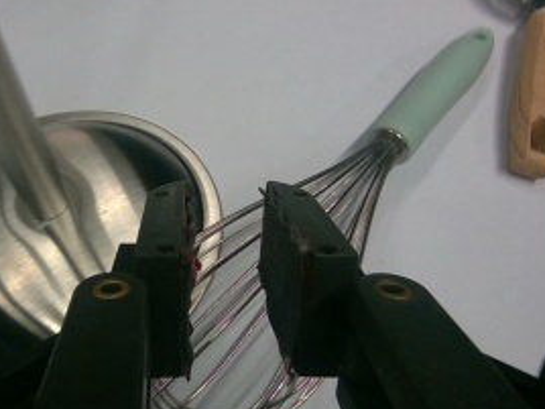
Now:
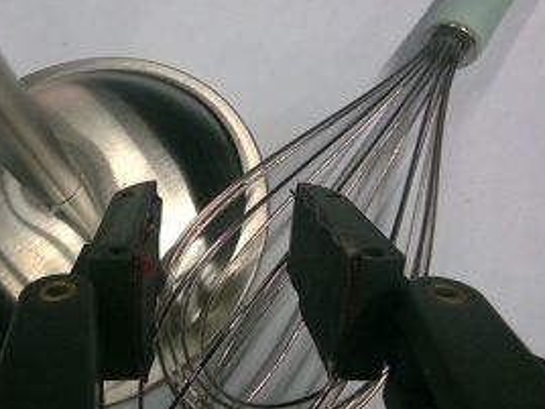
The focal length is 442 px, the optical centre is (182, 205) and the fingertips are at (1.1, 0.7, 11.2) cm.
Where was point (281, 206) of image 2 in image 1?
[229, 255]
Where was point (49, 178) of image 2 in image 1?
[44, 195]
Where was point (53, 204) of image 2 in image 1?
[43, 219]
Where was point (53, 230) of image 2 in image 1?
[37, 243]
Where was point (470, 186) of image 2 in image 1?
[393, 252]
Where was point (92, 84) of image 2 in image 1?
[93, 131]
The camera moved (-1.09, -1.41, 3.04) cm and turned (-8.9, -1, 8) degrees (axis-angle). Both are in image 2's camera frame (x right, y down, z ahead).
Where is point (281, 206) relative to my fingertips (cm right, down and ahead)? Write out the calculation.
Same point in image 1: (229, 255)
Lens distortion: small
With the camera's turn undone = (229, 255) rotated by (8.9, 1, -8) degrees = (238, 179)
Disparity in x = 238 - 281 = -43 px
Pixels from centre = 238 - 182 = 56 px
Depth = (focal length × move right - pixels from centre × move ahead) / disparity = (442 × (-1.09) - 56 × 3.04) / (-43) = (-481.78 - 170.24) / (-43) = -652.02 / (-43) = 15.2 cm
Right of the camera = (x - centre x) × depth / focal length = (281 - 182) × 15.2 / 442 = 3.4 cm
Down from the camera = (y - centre y) × depth / focal length = (206 - 205) × 15.2 / 442 = 0.0 cm
Offset = (right, down, depth) - fingertips = (3.4, 0.0, 15.2) - (1.1, 0.7, 11.2) = (2.3, -0.7, 4.0) cm
Would the fingertips close on that exact spot? no
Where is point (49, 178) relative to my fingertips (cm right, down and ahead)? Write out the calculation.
Same point in image 1: (44, 195)
Lens distortion: small
With the camera's turn undone = (44, 195) rotated by (8.9, 1, -8) degrees = (46, 145)
Disparity in y = 145 - 178 = -33 px
Pixels from centre = 145 - 205 = -60 px
Depth = (focal length × move down - pixels from centre × move ahead) / disparity = (442 × (-1.41) - (-60) × 3.04) / (-33) = (-623.22 - (-182.4)) / (-33) = -440.82 / (-33) = 13.4 cm
Right of the camera = (x - centre x) × depth / focal length = (49 - 182) × 13.4 / 442 = -4.0 cm
Down from the camera = (y - centre y) × depth / focal length = (178 - 205) × 13.4 / 442 = -0.8 cm
Offset = (right, down, depth) - fingertips = (-4.0, -0.8, 13.4) - (1.1, 0.7, 11.2) = (-5.1, -1.5, 2.2) cm
Would the fingertips close on that exact spot? no
